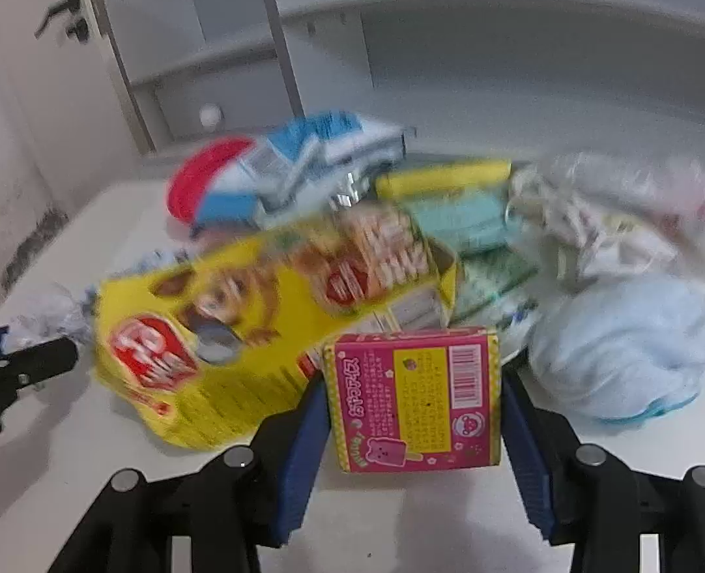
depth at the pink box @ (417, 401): 10 centimetres.
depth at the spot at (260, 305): 12 centimetres.
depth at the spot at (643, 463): 10 centimetres.
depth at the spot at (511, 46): 33 centimetres.
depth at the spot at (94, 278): 26 centimetres.
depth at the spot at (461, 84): 39 centimetres.
